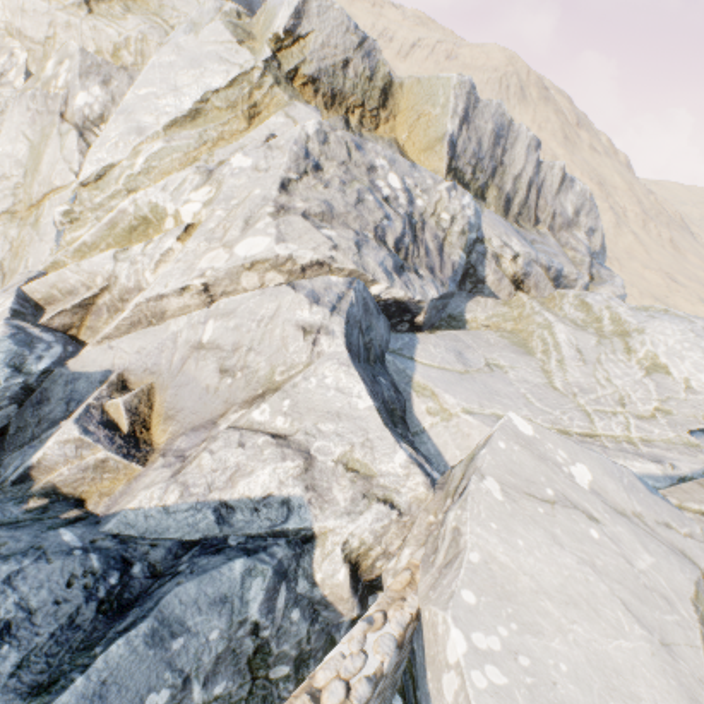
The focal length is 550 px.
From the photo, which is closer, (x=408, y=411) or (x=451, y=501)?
(x=451, y=501)

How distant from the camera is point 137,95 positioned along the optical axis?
19904 millimetres

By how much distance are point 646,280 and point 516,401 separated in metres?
44.9

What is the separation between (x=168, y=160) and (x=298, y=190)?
8.81 meters

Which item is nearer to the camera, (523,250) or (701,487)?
(701,487)

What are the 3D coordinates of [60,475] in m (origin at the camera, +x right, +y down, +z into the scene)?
(-4.46, 1.90, 8.07)

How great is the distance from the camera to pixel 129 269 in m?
11.7

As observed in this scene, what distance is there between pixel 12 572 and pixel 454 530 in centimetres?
469

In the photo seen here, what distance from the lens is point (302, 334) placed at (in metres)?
8.76

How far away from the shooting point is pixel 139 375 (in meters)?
9.96

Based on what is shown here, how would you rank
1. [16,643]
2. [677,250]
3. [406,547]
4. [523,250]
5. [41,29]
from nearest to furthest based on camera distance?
[16,643]
[406,547]
[523,250]
[41,29]
[677,250]

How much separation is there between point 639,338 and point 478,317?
470 centimetres

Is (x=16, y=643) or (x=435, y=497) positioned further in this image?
(x=435, y=497)

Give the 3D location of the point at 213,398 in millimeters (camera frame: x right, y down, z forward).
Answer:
(-2273, 778, 8813)

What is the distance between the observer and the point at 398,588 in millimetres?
5380

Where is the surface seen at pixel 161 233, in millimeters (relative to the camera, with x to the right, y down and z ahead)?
(-4206, -2562, 12119)

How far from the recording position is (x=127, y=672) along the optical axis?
485cm

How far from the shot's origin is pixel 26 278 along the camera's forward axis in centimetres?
1381

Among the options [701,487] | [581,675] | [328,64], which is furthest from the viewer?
[328,64]

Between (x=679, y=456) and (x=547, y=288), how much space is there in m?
11.6

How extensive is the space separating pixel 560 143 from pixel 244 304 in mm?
63226

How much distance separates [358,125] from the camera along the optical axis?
2133 cm

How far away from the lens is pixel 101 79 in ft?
71.6
